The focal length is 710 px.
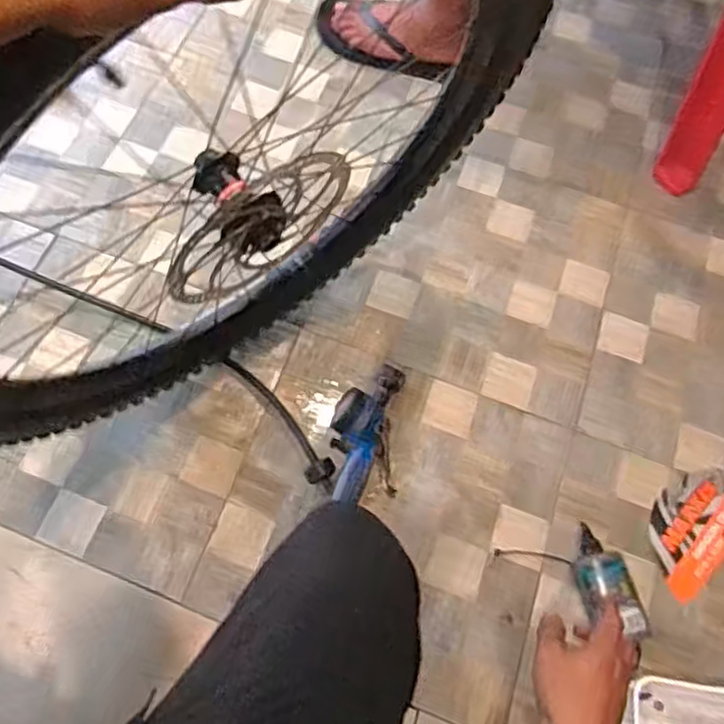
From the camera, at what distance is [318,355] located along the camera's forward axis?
3.271 ft

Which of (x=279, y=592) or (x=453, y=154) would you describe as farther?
(x=453, y=154)

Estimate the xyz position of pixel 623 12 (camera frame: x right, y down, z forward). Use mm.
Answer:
(477, -652, 1328)

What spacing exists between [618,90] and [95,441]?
104.7 centimetres

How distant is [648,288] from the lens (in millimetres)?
1121

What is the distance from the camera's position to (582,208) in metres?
1.153

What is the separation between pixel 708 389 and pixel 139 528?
80.9 centimetres

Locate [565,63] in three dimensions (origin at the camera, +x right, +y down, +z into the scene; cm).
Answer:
(35.5, -53.4, 126.8)

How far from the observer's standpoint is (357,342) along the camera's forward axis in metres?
1.015

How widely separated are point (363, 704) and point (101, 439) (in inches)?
19.84

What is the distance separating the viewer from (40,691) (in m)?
0.788

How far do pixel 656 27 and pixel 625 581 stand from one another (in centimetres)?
100.0

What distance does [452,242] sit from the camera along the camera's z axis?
3.615 ft

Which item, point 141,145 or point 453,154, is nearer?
point 453,154

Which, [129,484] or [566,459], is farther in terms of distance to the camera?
[566,459]

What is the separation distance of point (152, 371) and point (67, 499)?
201 millimetres

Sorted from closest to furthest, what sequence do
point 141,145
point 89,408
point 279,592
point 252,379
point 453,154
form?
point 279,592, point 89,408, point 453,154, point 252,379, point 141,145

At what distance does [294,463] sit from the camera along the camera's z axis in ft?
3.020

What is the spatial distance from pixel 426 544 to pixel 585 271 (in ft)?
1.614

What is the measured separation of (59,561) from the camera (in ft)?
2.774

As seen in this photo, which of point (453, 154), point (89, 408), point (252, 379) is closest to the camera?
point (89, 408)

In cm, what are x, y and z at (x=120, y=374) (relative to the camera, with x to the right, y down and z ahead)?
(-28.4, 1.3, 80.1)

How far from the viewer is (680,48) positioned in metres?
1.310
